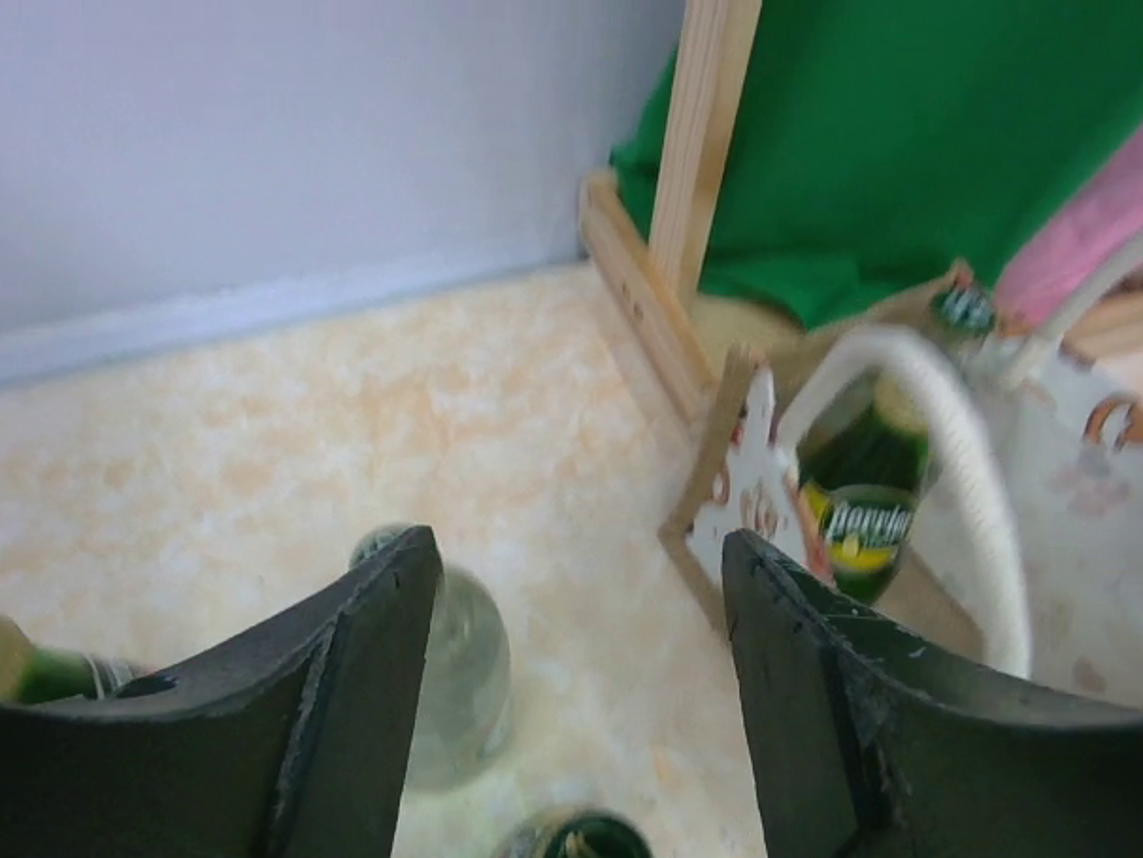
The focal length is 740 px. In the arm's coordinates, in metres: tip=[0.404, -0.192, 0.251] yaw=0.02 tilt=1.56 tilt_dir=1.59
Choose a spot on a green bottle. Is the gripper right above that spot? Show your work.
Green bottle: pixel (6, 668)
Spot straight below the gripper: (558, 828)
Offset right in the picture ≈ -0.142 m
Offset up in the picture ≈ -0.006 m (as if seen from straight overhead; perspective puts the point's pixel above the landing spot)
Picture right, in the arm's axes = (cos(yaw), sin(yaw)) = (cos(0.02), sin(0.02)) = (1.000, 0.020)
Picture up, in the arm's axes = (-sin(yaw), cos(yaw)) = (-0.020, 1.000)
Move = offset right × picture right + offset up × picture up = -0.142 × (1.000, 0.020) + (-0.006) × (-0.020, 1.000) = (-0.142, -0.009) m
Target = tip + move = (0.404, -0.192) + (-0.142, -0.009) = (0.262, -0.201) m
Distance to move = √((-0.142)² + (-0.009)²) = 0.142 m
Lined up (within 0.02 m)? 0.142 ≥ 0.02, so no
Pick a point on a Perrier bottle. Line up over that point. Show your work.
Perrier bottle: pixel (864, 476)
Spot straight below the gripper: (558, 828)
Offset right in the picture ≈ 0.112 m
Offset up in the picture ≈ 0.094 m
Picture right, in the arm's axes = (cos(yaw), sin(yaw)) = (cos(0.02), sin(0.02)) = (1.000, 0.020)
Picture up, in the arm's axes = (-sin(yaw), cos(yaw)) = (-0.020, 1.000)
Move = offset right × picture right + offset up × picture up = 0.112 × (1.000, 0.020) + 0.094 × (-0.020, 1.000) = (0.110, 0.096) m
Target = tip + move = (0.404, -0.192) + (0.110, 0.096) = (0.514, -0.096) m
Distance to move = √(0.110² + 0.096²) = 0.146 m
Lined up to begin with (within 0.02 m)? 0.146 ≥ 0.02, so no
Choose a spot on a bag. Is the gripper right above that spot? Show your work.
Bag: pixel (994, 523)
Spot straight below the gripper: (558, 828)
Offset right in the picture ≈ 0.090 m
Offset up in the picture ≈ 0.010 m
Picture right, in the arm's axes = (cos(yaw), sin(yaw)) = (cos(0.02), sin(0.02)) = (1.000, 0.020)
Picture up, in the arm's axes = (-sin(yaw), cos(yaw)) = (-0.020, 1.000)
Move = offset right × picture right + offset up × picture up = 0.090 × (1.000, 0.020) + 0.010 × (-0.020, 1.000) = (0.090, 0.012) m
Target = tip + move = (0.404, -0.192) + (0.090, 0.012) = (0.494, -0.180) m
Distance to move = √(0.090² + 0.012²) = 0.091 m
Lined up (within 0.02 m)? 0.091 ≥ 0.02, so no
